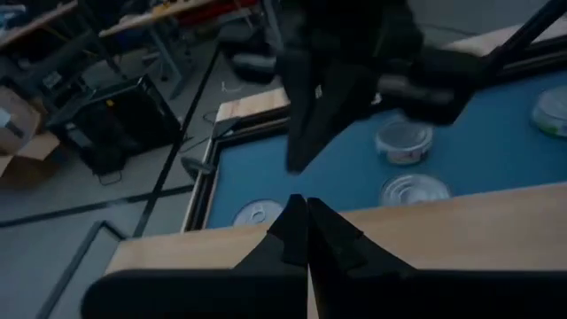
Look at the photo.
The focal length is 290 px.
the surface at x=230, y=52 vs the surface at x=229, y=96 farther	surface at x=229, y=96
deeper object, the surface at x=156, y=50 vs the surface at x=502, y=74	surface at x=156, y=50
direct distance the surface at x=85, y=190–the surface at x=502, y=74 (mm)	2645
spatial distance the surface at x=156, y=50 to the surface at x=423, y=210 (mm)	3768
the surface at x=423, y=210 z distance from camera (mm)	208
the surface at x=85, y=190 depth from viewpoint (mm)	2238
lens-to-surface at x=499, y=132 distance (mm)	413
